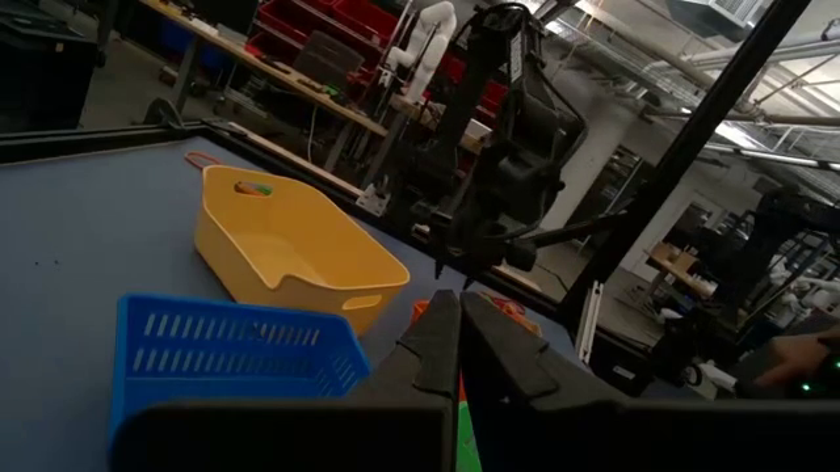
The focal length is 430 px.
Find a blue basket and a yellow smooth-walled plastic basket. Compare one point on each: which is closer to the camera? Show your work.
Blue basket: pixel (200, 346), depth ≈ 28.8 cm
Yellow smooth-walled plastic basket: pixel (293, 256), depth ≈ 50.5 cm
Comparison: 28.8 < 50.5
Answer: blue basket
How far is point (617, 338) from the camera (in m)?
0.835
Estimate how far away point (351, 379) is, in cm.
31.7
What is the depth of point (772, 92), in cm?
382.5
